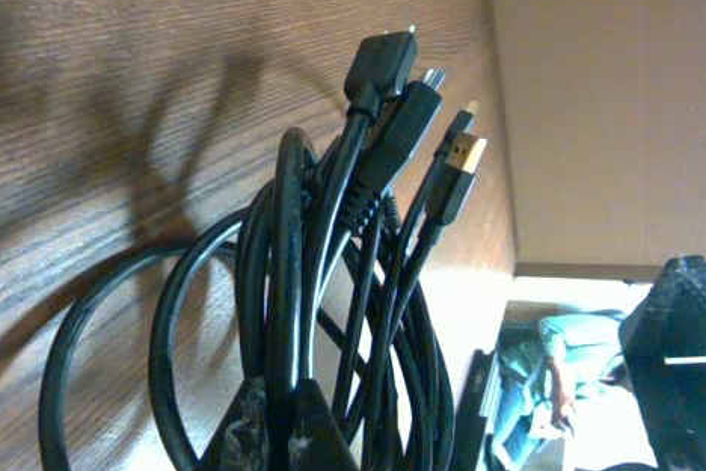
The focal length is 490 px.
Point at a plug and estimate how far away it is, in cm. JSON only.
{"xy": [457, 169], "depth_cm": 15.5}
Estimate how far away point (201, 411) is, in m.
0.18
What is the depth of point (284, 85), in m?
0.23
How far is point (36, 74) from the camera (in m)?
0.13
